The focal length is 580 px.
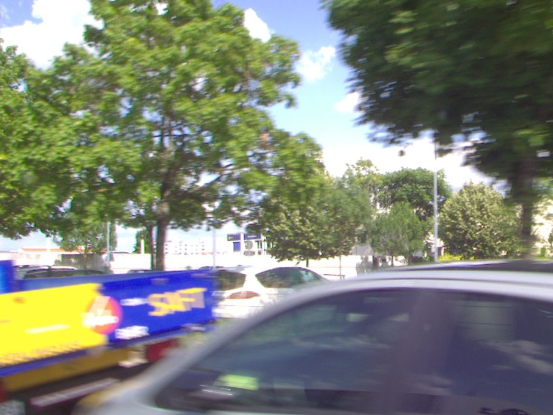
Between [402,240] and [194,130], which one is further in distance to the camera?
[402,240]

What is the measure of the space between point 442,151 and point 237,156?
4346 mm

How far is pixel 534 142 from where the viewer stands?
23.6 feet

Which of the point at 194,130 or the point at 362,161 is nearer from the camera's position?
the point at 194,130

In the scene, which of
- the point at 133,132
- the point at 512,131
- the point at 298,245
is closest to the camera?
the point at 512,131

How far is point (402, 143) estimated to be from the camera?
934 centimetres

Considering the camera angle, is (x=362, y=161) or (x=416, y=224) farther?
(x=362, y=161)

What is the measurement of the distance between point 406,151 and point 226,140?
3.72 meters

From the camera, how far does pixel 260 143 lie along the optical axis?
41.1 feet

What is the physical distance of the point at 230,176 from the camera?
1415cm

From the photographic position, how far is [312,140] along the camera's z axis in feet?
44.4

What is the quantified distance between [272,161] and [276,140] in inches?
31.8

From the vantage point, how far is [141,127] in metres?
12.0

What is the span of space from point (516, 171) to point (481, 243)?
1364 inches

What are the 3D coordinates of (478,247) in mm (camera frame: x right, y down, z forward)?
(15048, 2772, 41502)

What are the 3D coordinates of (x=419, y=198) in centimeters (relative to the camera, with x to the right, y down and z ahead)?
(1369, -92, 5427)

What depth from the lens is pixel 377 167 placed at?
184ft

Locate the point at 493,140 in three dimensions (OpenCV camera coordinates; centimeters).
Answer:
(298, -90, 770)

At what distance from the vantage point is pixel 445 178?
56911 mm

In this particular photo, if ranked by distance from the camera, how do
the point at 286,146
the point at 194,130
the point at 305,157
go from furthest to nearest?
1. the point at 286,146
2. the point at 305,157
3. the point at 194,130

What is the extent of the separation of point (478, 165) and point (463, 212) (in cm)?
3962

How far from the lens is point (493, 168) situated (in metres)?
7.97

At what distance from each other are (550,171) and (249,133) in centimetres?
576
